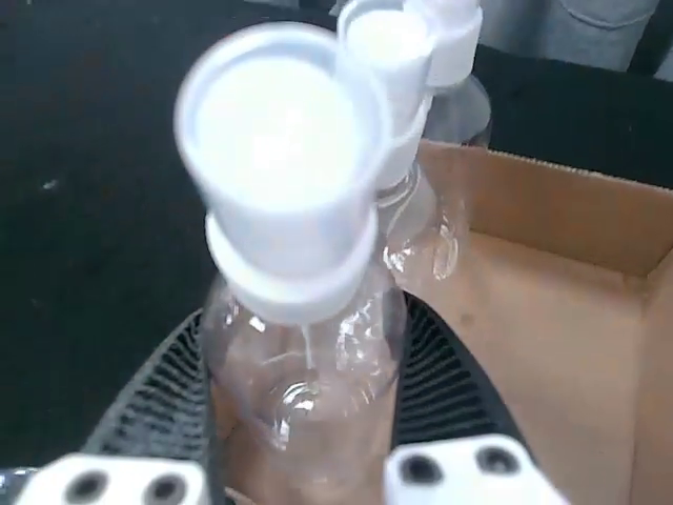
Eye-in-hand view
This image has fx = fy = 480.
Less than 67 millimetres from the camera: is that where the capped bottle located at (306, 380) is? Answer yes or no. No
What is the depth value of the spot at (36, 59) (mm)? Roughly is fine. About 432 millimetres
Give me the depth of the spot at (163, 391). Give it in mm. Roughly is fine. About 95 millimetres
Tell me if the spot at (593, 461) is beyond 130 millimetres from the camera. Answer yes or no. Yes
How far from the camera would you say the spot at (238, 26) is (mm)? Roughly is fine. About 435 millimetres
